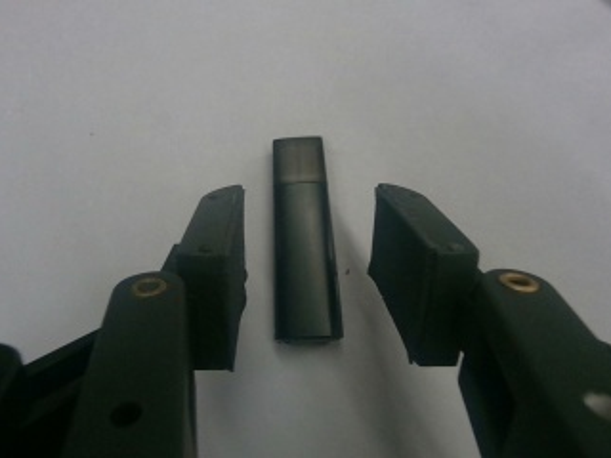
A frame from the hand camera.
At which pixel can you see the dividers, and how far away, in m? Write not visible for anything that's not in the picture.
not visible
